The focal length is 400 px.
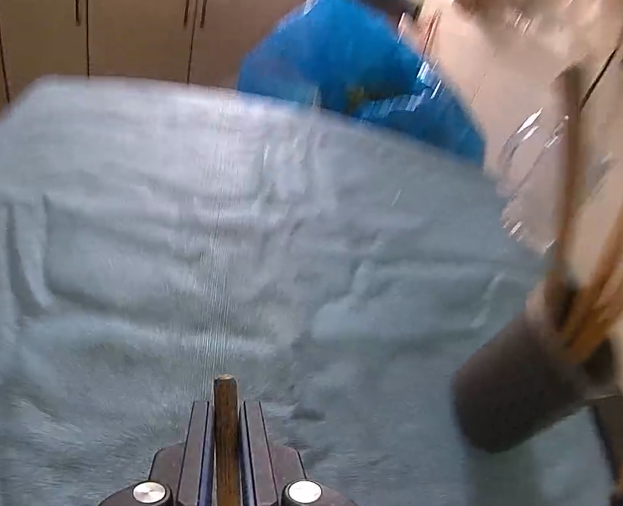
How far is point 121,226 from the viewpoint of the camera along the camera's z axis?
26.6 centimetres

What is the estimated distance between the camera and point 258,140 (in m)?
0.399

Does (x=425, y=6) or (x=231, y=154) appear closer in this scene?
(x=231, y=154)

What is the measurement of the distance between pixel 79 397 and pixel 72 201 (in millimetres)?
163

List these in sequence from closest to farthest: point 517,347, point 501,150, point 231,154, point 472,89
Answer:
1. point 517,347
2. point 231,154
3. point 501,150
4. point 472,89

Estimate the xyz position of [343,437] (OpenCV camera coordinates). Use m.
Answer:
(0.022, 0.104, 0.214)

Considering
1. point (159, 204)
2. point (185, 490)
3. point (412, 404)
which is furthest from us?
point (159, 204)

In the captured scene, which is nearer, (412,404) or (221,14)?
(412,404)

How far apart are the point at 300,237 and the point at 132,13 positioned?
1.223m

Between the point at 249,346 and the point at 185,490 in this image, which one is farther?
the point at 249,346

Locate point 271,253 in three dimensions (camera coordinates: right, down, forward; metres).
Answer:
(-0.029, 0.000, 0.294)

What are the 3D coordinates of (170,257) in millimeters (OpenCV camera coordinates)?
(-95, 2, 261)

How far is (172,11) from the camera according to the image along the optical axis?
1.093m

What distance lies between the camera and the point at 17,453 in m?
0.142

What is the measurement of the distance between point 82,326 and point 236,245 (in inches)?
4.87

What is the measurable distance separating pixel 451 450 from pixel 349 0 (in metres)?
0.685

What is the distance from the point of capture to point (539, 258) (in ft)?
1.451

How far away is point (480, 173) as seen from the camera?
21.08 inches

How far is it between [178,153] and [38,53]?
1.275 meters

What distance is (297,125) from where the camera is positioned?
1.457 ft

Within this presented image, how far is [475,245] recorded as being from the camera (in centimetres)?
39.9

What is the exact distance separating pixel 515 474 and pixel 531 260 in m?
0.269

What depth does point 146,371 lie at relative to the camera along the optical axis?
20.1 centimetres
